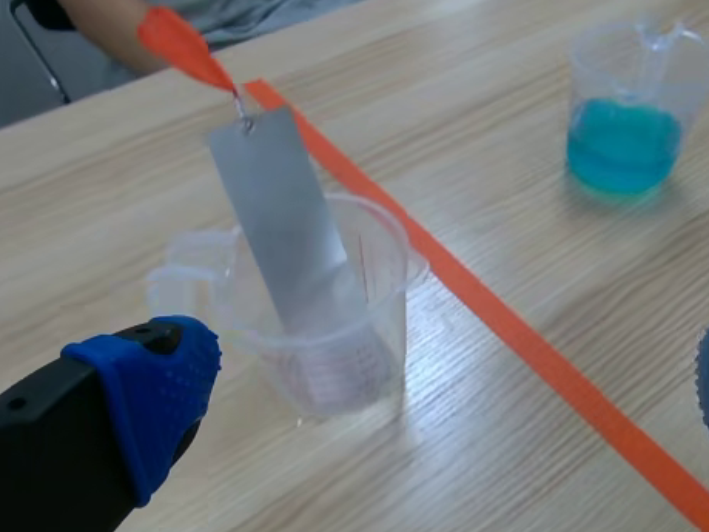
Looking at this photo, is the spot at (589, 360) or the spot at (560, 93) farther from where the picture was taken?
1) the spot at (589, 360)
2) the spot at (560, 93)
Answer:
2) the spot at (560, 93)
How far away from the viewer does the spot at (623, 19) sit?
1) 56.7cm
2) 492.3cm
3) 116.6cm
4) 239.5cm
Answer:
1) 56.7cm
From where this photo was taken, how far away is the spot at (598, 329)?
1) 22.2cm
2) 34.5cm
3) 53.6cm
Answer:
2) 34.5cm
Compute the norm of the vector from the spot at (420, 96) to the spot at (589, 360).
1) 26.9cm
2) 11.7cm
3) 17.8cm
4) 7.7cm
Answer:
1) 26.9cm
